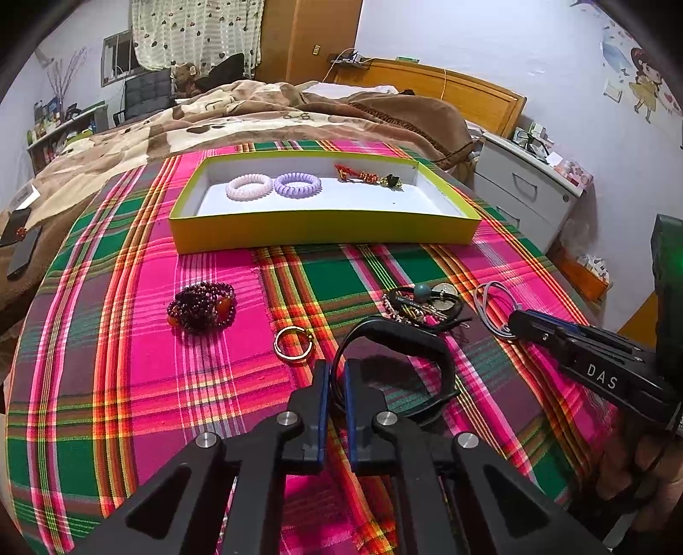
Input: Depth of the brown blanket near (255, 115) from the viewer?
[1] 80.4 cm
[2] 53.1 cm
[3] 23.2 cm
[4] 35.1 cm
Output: [1]
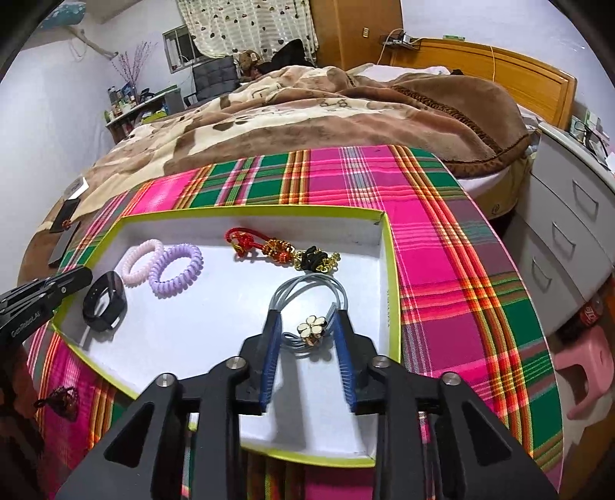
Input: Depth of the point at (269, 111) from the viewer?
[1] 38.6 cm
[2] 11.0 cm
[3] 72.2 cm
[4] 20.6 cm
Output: [3]
